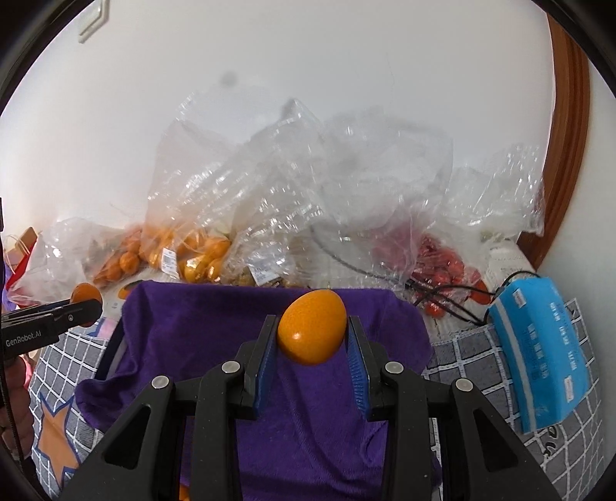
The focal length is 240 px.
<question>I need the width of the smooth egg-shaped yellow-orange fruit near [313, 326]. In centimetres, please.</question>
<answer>3.8 centimetres</answer>
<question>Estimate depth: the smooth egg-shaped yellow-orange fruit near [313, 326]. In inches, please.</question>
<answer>4.0 inches</answer>
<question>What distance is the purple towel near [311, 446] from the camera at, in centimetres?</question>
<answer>15.2 centimetres</answer>
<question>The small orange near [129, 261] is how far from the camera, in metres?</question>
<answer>0.323 metres</answer>
